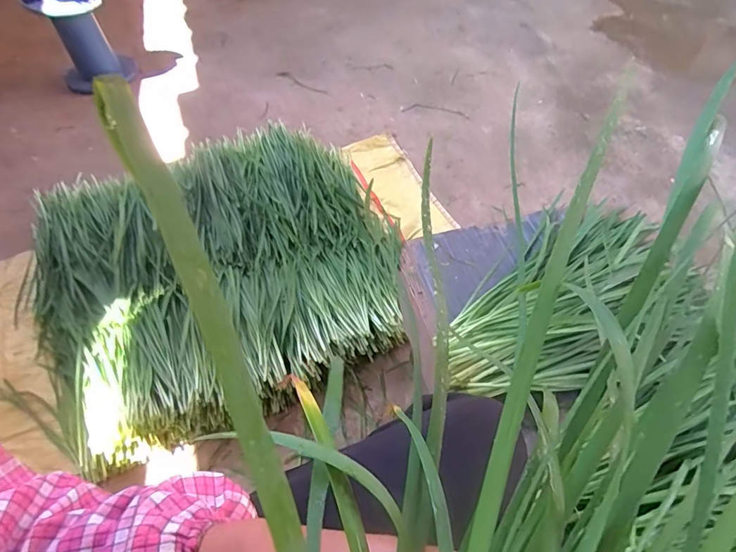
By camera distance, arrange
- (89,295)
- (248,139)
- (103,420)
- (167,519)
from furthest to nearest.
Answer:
1. (248,139)
2. (89,295)
3. (103,420)
4. (167,519)

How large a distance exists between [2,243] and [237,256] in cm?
67.5

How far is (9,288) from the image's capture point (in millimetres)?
1032

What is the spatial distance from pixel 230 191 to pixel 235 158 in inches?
4.94

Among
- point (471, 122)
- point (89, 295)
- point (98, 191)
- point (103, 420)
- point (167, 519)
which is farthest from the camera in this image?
point (471, 122)

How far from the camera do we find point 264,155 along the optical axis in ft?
3.765

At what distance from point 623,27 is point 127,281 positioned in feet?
6.705

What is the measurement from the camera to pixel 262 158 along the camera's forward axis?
1.136 meters

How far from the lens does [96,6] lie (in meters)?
1.500

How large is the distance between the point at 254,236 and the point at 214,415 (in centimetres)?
38.5

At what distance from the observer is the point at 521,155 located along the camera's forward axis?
50.94 inches

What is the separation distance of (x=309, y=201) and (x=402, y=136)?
0.454 metres

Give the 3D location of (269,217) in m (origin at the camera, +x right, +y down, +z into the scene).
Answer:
(-0.217, -0.129, 0.968)

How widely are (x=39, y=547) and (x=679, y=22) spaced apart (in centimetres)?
244.1

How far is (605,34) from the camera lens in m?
1.761

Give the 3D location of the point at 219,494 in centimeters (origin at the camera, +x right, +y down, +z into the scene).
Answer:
(-9.3, 13.8, 27.8)

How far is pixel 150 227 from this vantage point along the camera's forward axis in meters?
1.013

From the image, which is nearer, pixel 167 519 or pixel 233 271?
pixel 167 519

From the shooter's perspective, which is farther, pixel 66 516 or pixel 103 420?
pixel 103 420

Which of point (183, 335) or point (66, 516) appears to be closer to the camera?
point (66, 516)

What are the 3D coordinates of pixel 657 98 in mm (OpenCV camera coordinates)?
(885, -541, 1349)

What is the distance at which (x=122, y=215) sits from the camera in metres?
1.034

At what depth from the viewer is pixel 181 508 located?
24.0cm
